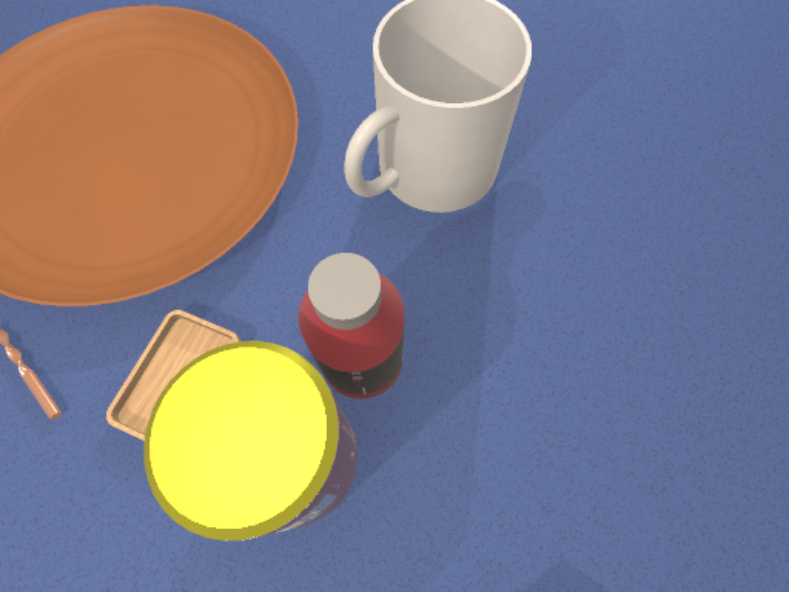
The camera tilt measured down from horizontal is 68°.
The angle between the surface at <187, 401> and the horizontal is 0°.
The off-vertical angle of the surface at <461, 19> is 0°.
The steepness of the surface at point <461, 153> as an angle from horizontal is 90°.
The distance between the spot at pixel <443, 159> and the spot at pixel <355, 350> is 13.5 centimetres.
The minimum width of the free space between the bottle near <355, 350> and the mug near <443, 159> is 6.7 centimetres.
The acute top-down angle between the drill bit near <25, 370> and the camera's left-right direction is 47°.
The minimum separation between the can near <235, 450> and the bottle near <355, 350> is 0.7 centimetres.
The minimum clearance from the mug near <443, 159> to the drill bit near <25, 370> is 21.6 centimetres.
